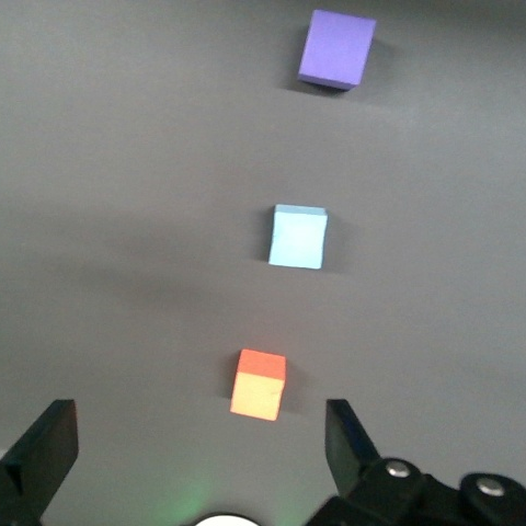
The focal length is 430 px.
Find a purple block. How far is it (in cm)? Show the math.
Pixel: (339, 43)
Edge pixels: (306, 42), (366, 57)
Span in the image = sqrt((366 - 306)^2 + (57 - 42)^2) = 62 px
Actual span: about 6.2 cm
Distance from the camera = focal length * actual span / span in the image = 430 * 6.2 / 62 = 43.0 cm
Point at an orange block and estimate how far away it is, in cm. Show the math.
Pixel: (260, 378)
Edge pixels: (252, 417), (265, 353)
Span in the image = sqrt((265 - 252)^2 + (417 - 353)^2) = 65 px
Actual span: about 8.5 cm
Distance from the camera = focal length * actual span / span in the image = 430 * 8.5 / 65 = 56.2 cm
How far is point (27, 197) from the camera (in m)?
0.576
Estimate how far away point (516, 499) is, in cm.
9.2
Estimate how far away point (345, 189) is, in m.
0.515
